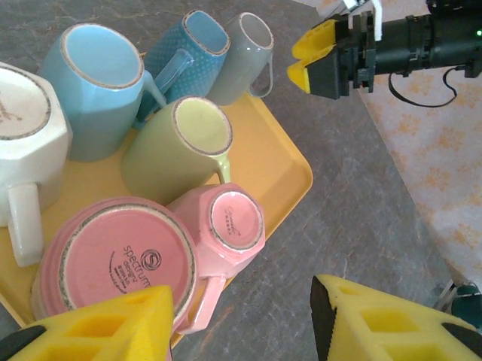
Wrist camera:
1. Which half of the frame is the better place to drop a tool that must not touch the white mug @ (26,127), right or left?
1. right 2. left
1. right
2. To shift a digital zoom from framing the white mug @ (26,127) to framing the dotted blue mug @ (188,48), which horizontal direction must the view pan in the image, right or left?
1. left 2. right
2. right
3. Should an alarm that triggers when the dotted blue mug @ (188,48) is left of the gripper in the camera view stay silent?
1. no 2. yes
1. no
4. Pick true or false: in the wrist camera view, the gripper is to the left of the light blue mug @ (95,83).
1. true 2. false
2. false
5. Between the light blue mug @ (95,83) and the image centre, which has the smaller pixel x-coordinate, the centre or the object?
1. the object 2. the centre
1. the object
